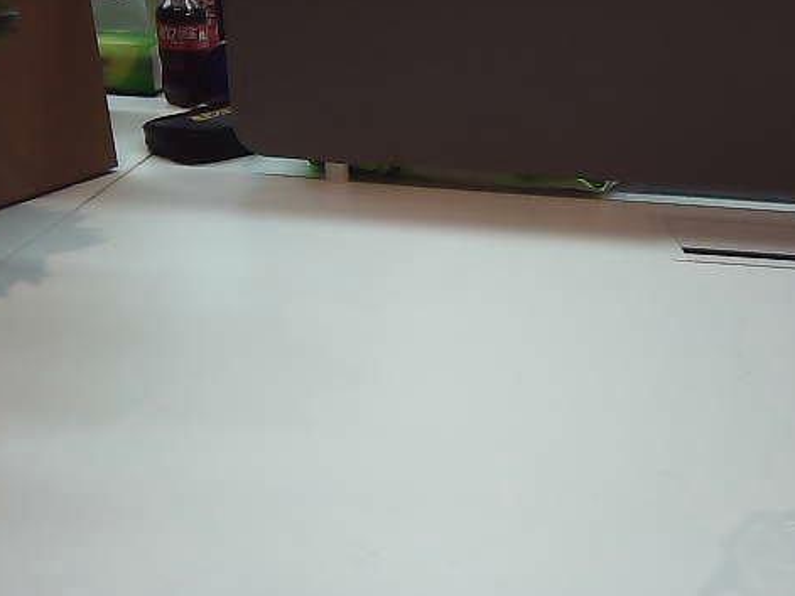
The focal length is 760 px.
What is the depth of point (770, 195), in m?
0.766
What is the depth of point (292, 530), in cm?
33.4
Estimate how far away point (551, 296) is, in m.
0.561
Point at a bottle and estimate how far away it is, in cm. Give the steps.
Pixel: (186, 37)
Edge pixels: (159, 38), (211, 33)
Size in pixels = sqrt((211 - 159)^2 + (38 - 33)^2) = 52 px
Real size: about 6.5 cm
Depth = focal length * real size / size in pixels = 760 * 6.5 / 52 = 95.0 cm
